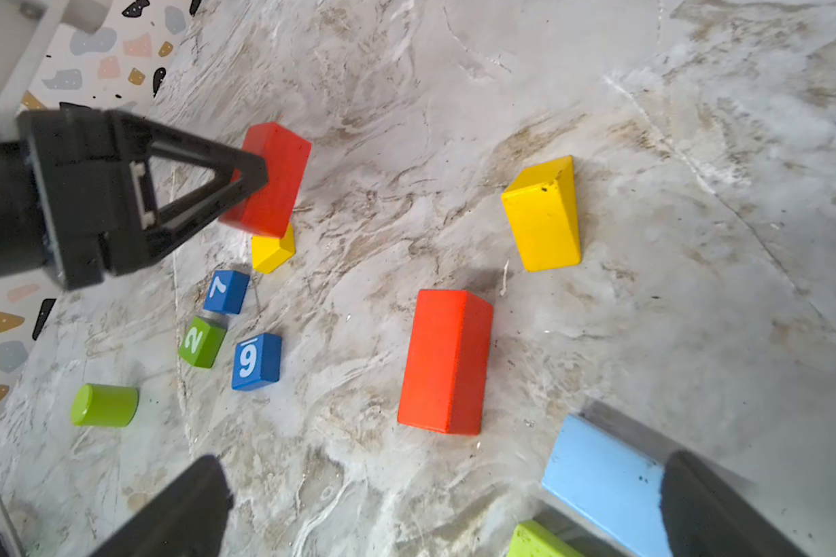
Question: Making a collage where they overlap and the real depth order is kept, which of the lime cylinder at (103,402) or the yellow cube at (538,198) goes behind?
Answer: The lime cylinder.

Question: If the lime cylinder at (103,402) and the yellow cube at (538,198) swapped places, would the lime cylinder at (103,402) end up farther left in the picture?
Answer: No.

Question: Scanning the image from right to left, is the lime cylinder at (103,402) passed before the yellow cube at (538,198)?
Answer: No.

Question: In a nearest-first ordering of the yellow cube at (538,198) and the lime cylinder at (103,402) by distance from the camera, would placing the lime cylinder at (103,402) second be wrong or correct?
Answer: Correct.

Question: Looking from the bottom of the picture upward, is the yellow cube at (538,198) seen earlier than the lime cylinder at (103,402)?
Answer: No.

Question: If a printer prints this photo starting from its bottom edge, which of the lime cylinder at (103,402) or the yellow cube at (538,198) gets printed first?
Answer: The lime cylinder.

